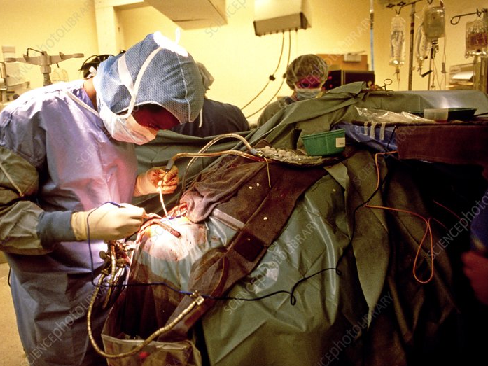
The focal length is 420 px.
> width of the latex glove at (107,222)?
Approximately 88 mm.
> I'm trying to figure out if the green plastic container or the latex glove at (107,222) is closer to the camera. Which?
The latex glove.
